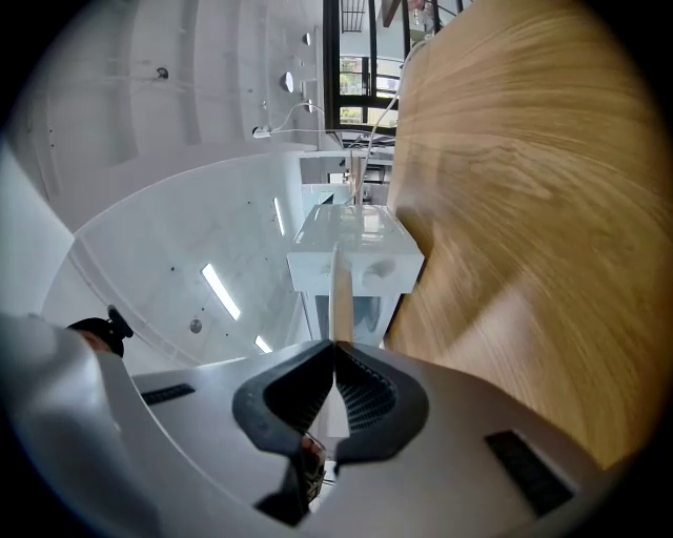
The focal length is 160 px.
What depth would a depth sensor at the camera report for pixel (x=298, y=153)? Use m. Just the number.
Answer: 4.21
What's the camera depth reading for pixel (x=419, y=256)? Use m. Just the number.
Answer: 0.25
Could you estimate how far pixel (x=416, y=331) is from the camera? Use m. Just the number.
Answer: 0.30
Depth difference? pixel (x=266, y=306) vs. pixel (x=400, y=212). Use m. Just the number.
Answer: 4.87
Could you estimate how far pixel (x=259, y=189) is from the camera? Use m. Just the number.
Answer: 4.43
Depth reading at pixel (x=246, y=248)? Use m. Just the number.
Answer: 4.14
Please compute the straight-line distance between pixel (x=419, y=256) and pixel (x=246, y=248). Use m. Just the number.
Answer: 4.79
